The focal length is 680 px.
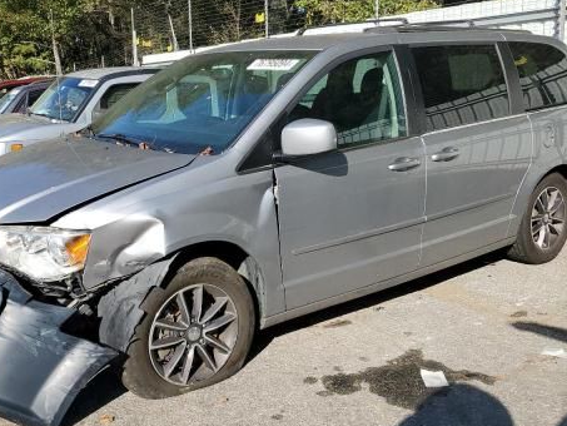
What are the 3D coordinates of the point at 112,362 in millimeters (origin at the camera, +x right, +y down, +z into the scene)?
(-804, 702, 3143)

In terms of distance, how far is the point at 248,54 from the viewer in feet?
14.4

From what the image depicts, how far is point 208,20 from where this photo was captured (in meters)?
15.4

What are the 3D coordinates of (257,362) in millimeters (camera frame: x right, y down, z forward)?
(-155, 875, 3965)

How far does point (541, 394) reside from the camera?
141 inches

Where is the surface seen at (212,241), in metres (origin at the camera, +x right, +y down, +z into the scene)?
(-0.37, 0.15, 3.49)

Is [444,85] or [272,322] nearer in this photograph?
[272,322]

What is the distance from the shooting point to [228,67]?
14.2 ft

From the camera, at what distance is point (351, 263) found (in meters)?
4.13

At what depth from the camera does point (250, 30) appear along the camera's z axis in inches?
608

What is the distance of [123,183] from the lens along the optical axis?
336cm

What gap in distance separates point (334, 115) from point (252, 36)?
12.1 m

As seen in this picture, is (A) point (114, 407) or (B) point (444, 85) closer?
(A) point (114, 407)

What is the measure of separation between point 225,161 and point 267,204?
1.09 ft

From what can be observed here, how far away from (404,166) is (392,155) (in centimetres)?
12

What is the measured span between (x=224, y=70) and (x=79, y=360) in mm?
2138

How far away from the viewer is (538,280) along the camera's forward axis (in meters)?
5.39

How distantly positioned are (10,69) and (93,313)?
31298 mm

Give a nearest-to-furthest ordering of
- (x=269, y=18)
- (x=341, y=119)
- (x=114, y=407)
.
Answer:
1. (x=114, y=407)
2. (x=341, y=119)
3. (x=269, y=18)

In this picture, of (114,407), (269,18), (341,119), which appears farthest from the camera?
(269,18)

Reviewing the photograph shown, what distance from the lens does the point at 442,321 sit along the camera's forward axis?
458 cm

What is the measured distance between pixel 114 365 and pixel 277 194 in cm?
124

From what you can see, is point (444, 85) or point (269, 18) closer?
point (444, 85)
